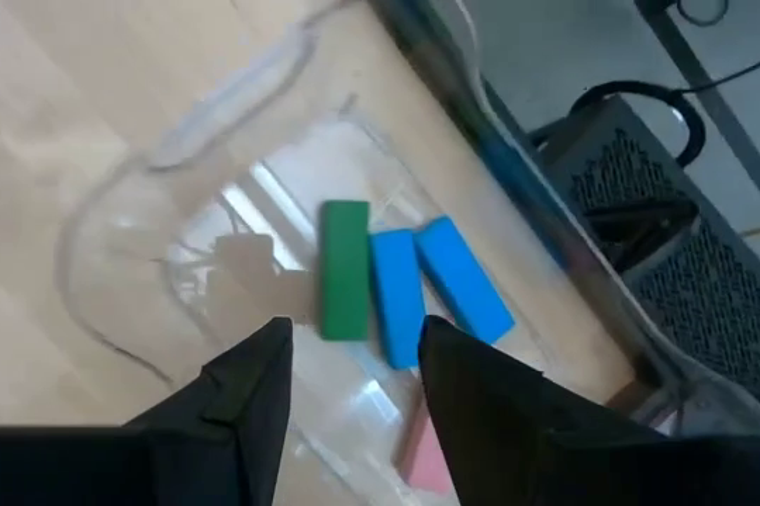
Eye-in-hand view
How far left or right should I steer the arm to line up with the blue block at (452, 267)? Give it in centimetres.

right 6.2

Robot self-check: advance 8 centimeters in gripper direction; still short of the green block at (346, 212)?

yes

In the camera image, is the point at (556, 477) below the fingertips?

yes

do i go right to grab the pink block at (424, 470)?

yes

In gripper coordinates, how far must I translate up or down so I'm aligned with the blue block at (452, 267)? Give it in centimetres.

down 3.9

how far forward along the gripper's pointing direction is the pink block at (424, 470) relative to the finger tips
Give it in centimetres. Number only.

9.8

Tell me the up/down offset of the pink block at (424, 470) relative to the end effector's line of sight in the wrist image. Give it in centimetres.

down 14.5

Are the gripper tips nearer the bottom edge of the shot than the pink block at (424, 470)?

no

